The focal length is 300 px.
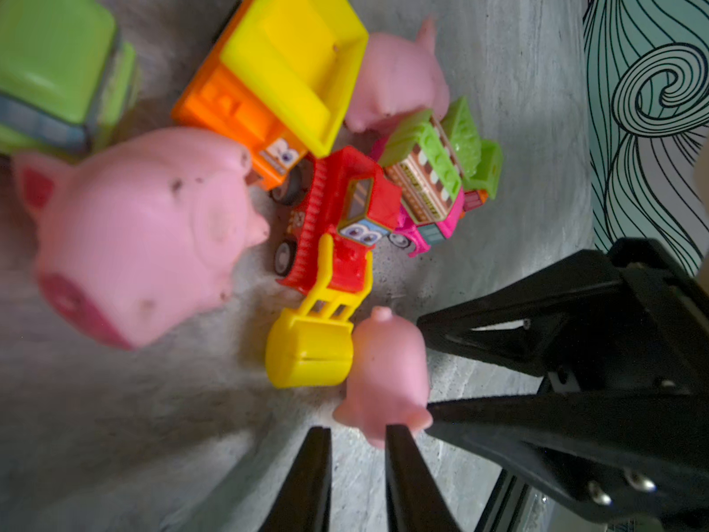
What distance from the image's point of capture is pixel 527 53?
26.3 centimetres

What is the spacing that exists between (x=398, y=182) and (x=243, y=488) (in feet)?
0.34

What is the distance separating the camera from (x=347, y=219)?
0.08 metres

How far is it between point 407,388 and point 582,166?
47.0 centimetres

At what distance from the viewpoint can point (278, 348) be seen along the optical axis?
0.280 feet

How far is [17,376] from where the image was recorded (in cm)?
6.1

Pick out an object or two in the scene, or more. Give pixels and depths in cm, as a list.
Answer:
- red bulldozer (338, 226): 8.4 cm
- small pig (385, 378): 10.1 cm

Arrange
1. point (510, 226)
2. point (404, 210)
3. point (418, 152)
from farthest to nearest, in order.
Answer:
point (510, 226) → point (404, 210) → point (418, 152)

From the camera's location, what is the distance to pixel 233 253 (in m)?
0.07

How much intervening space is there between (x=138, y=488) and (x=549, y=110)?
40.6 centimetres

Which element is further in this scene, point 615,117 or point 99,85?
point 615,117

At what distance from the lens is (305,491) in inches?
2.60

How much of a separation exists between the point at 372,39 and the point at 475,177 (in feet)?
0.24

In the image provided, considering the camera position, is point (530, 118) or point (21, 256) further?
point (530, 118)

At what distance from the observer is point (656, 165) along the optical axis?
1.512 feet

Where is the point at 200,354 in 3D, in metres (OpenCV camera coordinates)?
(-0.043, 0.024, 0.084)

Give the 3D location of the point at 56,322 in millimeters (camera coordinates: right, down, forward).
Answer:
(-65, 11, 65)

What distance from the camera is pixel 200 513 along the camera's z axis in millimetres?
84
